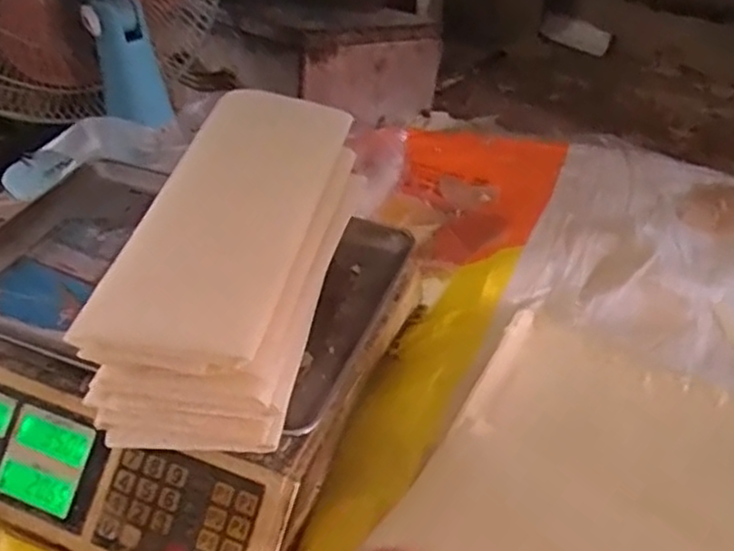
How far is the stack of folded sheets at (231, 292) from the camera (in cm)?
49.1
